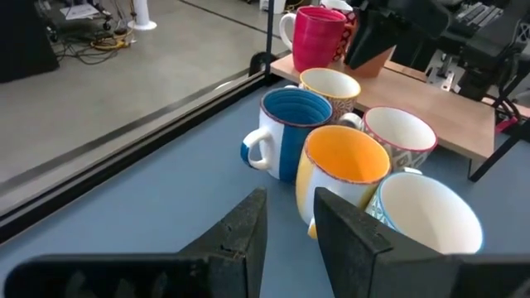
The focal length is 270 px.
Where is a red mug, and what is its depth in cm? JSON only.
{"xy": [319, 21], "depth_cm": 44.8}
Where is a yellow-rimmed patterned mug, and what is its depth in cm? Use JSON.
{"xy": [344, 160], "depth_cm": 30.3}
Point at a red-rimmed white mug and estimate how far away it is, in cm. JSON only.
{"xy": [396, 128], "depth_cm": 33.8}
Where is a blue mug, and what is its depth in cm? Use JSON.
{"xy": [295, 110], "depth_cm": 35.3}
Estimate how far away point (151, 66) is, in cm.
245.3
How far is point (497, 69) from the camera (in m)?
0.483
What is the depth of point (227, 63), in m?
2.697
